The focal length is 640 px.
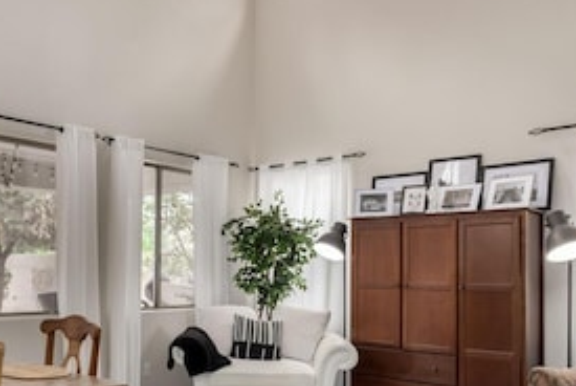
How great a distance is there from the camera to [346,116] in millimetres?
6455

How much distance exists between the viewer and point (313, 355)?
5.43 metres

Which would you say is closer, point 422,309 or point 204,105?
point 422,309

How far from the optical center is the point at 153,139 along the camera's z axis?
5.82 m

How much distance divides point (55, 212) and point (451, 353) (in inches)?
130

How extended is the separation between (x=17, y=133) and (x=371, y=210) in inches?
124

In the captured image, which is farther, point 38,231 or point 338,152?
point 338,152

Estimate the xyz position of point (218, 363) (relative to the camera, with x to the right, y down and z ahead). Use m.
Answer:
(-0.57, 1.38, 5.06)

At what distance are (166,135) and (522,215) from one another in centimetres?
303

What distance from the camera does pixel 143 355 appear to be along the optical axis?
5.56m

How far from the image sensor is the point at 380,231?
18.4 ft

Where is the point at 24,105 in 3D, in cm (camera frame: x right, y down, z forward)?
(-202, -67, 473)

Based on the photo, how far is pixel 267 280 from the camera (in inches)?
232

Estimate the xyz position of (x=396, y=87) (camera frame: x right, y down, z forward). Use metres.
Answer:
(0.92, -0.92, 6.22)

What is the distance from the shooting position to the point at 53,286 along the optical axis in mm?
4928

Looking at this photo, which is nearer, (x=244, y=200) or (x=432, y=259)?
(x=432, y=259)

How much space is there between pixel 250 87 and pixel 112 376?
11.3 feet

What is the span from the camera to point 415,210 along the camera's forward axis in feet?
19.1

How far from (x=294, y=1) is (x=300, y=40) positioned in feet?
1.43

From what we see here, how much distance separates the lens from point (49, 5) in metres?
5.02

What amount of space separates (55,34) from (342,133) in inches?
111
